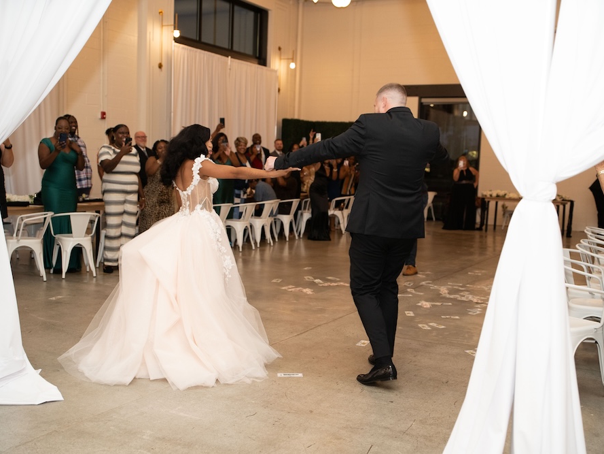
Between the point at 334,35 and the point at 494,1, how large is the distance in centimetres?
1488

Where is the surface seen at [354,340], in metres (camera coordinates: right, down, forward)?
(0.41, 0.87, 5.06)

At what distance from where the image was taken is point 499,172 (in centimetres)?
1585

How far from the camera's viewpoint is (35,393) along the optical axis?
3.61 meters

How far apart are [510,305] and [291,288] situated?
4.58 meters

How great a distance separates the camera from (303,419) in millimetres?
3430

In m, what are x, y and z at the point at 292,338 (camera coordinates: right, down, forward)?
(-0.07, 0.85, 5.06)

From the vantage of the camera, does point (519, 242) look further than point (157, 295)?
No

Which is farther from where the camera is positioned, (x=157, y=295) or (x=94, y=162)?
(x=94, y=162)

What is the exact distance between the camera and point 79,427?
128 inches

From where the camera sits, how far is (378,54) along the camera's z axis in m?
16.5

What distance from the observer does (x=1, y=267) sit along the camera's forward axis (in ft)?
12.0

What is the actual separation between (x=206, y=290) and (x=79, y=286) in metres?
3.08

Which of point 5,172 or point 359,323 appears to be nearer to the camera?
point 359,323

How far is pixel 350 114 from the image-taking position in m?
16.9

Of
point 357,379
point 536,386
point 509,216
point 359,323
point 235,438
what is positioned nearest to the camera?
point 536,386

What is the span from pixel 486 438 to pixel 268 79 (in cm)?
1363

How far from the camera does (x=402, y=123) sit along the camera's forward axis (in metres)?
3.81

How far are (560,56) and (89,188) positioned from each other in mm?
8339

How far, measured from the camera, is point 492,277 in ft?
27.0

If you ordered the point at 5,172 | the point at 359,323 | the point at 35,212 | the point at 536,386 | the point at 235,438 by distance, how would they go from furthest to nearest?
the point at 5,172
the point at 35,212
the point at 359,323
the point at 235,438
the point at 536,386

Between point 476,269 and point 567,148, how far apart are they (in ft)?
21.6

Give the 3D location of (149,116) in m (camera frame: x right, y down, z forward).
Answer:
(-2.75, -1.98, 11.99)
